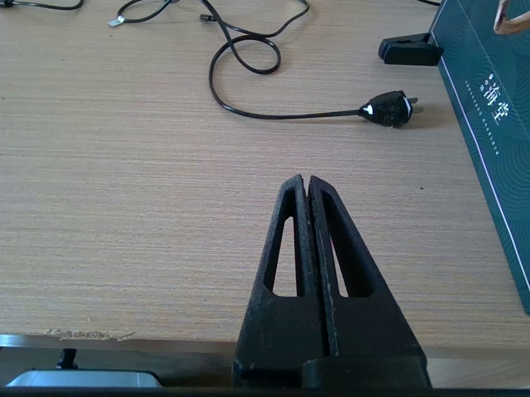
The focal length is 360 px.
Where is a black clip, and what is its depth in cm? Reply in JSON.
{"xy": [406, 50], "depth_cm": 36.3}
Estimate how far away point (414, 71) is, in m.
0.370
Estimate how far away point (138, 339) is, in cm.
22.2
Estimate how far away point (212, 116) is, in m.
0.327
